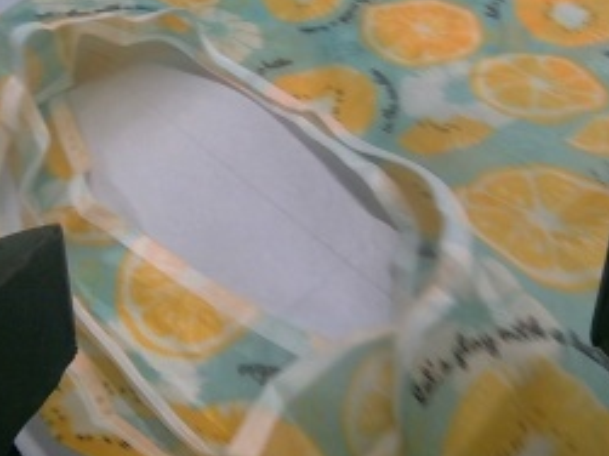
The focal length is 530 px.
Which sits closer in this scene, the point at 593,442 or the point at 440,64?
the point at 593,442

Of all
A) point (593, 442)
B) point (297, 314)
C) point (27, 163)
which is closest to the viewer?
point (593, 442)

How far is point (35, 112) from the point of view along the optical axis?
18.7 cm

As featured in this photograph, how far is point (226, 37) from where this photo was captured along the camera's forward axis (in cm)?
23.5

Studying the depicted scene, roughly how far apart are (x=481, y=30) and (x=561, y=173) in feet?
0.298

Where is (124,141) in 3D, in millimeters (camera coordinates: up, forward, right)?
(35, 209, -73)

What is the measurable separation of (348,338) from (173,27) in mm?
157

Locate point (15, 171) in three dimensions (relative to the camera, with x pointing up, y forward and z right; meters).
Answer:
(0.021, 0.184, -0.104)

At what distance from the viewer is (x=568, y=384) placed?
0.116 meters

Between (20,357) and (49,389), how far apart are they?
11mm

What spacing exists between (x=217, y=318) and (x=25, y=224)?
0.081 metres

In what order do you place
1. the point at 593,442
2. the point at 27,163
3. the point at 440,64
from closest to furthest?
the point at 593,442 → the point at 27,163 → the point at 440,64

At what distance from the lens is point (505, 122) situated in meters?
0.190

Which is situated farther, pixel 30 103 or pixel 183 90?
pixel 183 90

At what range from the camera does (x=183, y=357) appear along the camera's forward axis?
6.19 inches

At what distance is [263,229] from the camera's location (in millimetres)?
183

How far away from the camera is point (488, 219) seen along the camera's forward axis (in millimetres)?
153

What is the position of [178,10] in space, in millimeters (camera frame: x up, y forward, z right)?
(93, 221, -54)

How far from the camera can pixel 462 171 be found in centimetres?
17.7

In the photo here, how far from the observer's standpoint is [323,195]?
18.9 cm

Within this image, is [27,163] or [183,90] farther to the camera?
[183,90]

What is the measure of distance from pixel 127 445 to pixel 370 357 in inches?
2.52
